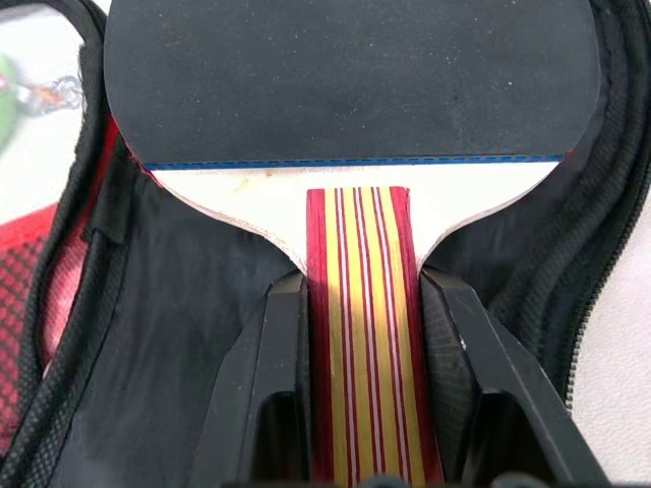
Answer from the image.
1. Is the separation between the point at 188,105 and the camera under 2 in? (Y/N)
N
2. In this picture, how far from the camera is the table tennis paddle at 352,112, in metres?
I'd say 0.109 m.
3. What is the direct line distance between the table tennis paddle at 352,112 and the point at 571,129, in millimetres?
Best guess: 60 mm.
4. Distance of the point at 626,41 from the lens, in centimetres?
Around 13.7 cm.
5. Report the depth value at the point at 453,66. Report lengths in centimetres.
That's 11.2 cm.
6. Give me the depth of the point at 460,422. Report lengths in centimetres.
Its depth is about 6.4 cm.
